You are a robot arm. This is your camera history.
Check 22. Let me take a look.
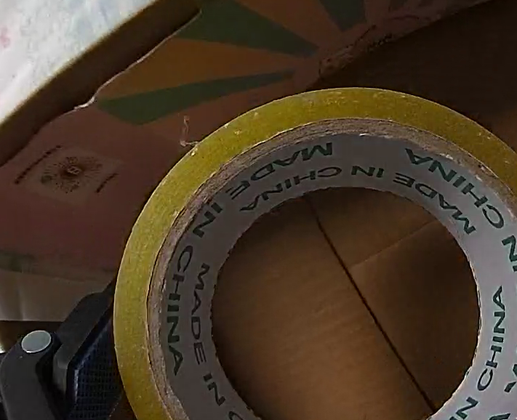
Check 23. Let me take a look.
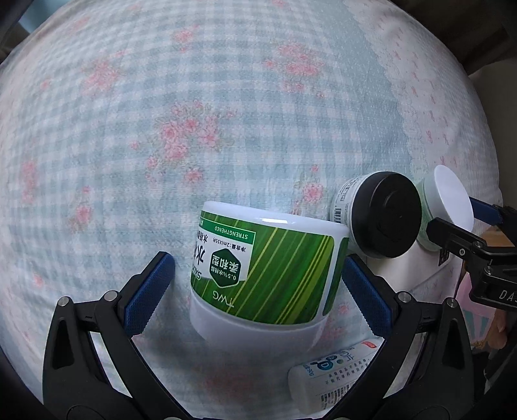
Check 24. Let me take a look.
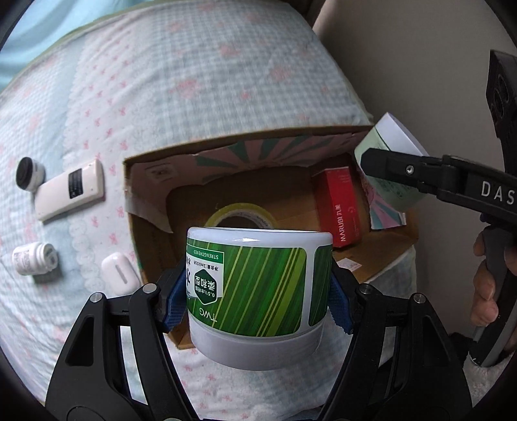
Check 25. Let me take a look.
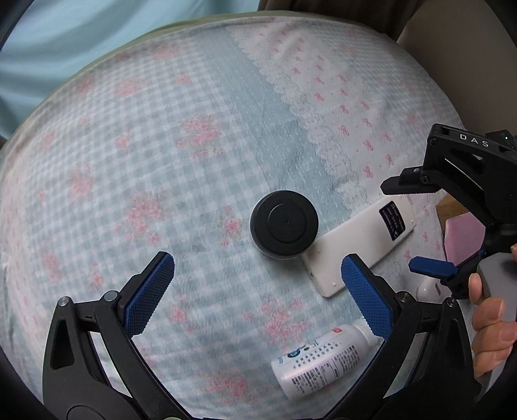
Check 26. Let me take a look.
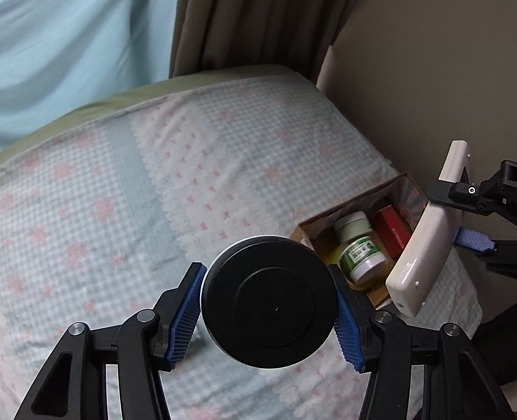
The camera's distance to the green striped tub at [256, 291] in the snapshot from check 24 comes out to 62 millimetres.
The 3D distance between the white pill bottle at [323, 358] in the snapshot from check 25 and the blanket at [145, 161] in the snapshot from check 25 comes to 254 millimetres.
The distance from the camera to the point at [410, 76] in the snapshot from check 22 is 168 millimetres.
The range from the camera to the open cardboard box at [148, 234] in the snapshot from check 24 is 160 millimetres.
